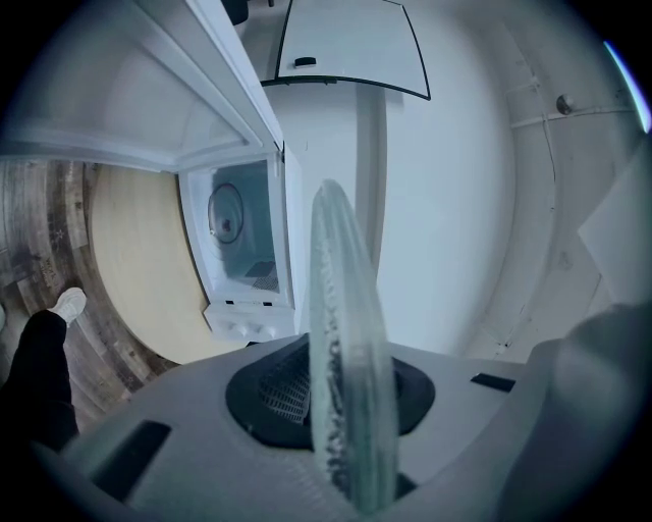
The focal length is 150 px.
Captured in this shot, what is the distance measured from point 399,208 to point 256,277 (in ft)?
3.007

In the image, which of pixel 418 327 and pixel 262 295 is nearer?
pixel 262 295

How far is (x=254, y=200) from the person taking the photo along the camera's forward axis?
0.488m

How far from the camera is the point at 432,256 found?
1.020 metres

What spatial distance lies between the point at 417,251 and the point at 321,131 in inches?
41.98

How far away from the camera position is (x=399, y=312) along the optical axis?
1160mm

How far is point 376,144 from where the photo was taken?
89.6 centimetres

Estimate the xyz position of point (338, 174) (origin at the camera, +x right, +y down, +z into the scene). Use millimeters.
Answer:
(88, -567, 958)

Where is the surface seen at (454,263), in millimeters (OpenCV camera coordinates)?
(1069, 39, 1053)

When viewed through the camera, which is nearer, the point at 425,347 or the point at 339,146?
the point at 339,146

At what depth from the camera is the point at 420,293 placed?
3.657 ft

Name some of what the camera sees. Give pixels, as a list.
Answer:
- plate [346, 337]

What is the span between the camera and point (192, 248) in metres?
0.287

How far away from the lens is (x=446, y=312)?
3.991ft

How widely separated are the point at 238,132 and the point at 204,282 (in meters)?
0.343

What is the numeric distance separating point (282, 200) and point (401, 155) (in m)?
0.948

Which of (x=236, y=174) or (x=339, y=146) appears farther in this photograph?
(x=339, y=146)

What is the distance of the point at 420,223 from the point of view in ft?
3.089
